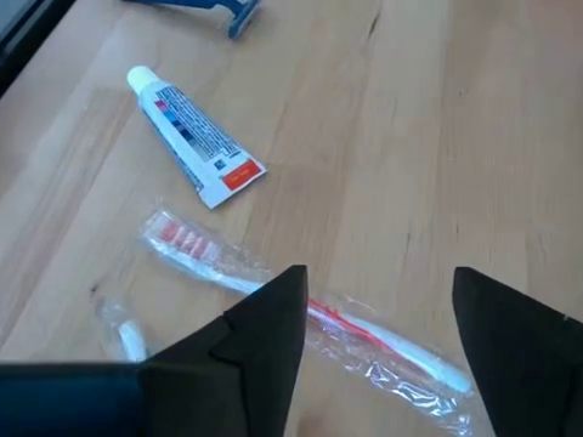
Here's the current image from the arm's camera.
Counting only the direction the gripper points, the wrapped toothbrush seen at (324, 318) is ahead of the jaw tips by 4.9 cm.
Centering the tool tip on the wrapped toothbrush seen at (324, 318) calls for a sideways translation of 2.1 cm left.
